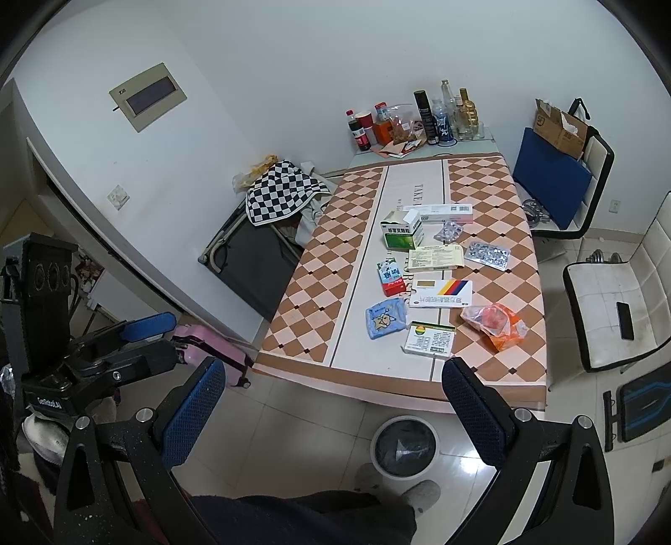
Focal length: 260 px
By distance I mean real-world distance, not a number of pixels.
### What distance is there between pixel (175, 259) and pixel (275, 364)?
0.827 metres.

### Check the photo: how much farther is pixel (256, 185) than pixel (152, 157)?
0.438 metres.

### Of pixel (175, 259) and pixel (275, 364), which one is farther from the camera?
Pixel (175, 259).

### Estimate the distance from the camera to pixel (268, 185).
1.310 metres.

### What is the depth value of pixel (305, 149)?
1.315 metres.

